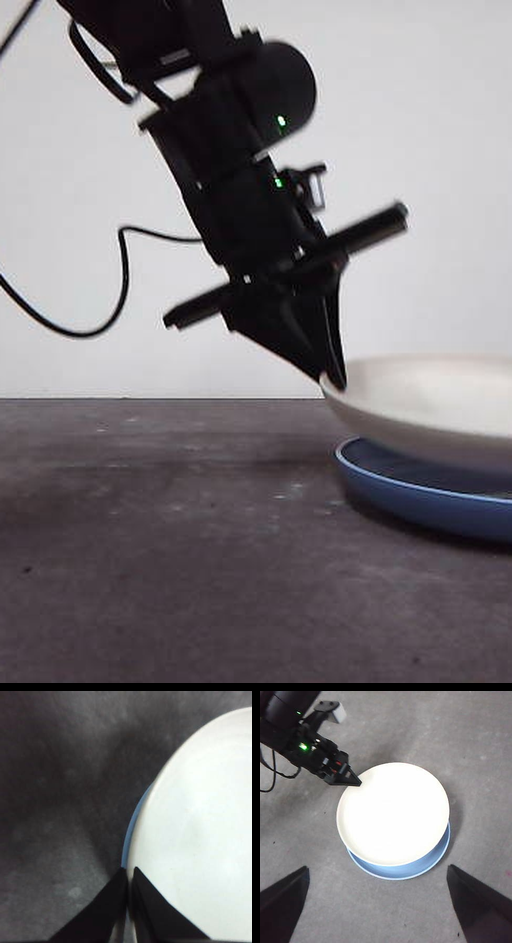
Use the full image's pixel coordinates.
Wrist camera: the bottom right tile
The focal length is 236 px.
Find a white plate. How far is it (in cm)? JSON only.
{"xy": [392, 812], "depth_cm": 44.4}
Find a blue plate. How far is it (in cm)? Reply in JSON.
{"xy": [416, 867], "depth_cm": 42.0}
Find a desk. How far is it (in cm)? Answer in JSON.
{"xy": [500, 769], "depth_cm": 51.5}
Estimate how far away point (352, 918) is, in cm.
39.9
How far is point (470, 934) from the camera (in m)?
0.10
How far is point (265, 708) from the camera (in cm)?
31.7
